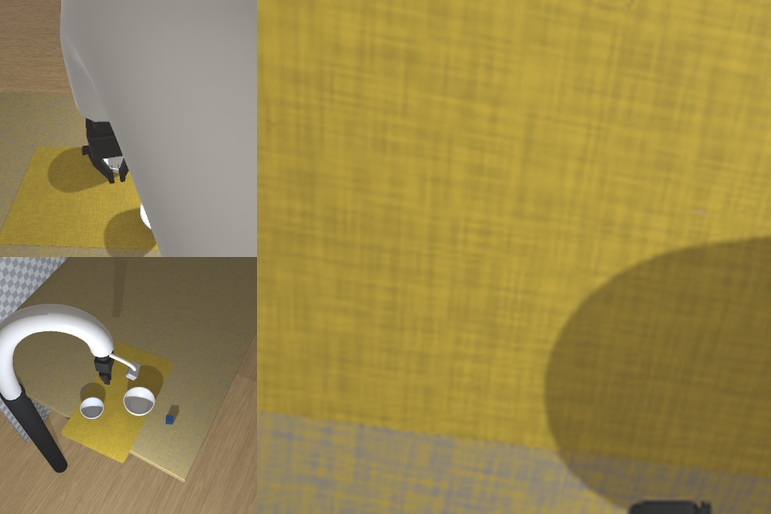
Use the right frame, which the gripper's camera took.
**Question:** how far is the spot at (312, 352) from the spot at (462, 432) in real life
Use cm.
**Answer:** My estimate is 4.4 centimeters.

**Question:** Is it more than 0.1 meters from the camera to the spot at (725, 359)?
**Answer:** Yes.

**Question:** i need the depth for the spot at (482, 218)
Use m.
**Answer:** It's 0.201 meters away.

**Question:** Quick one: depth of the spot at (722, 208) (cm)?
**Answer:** I'd say 19.0 centimeters.

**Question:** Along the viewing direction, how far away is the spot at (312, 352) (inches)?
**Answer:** Maybe 9.0 inches.

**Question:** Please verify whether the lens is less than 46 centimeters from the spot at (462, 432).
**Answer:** Yes.

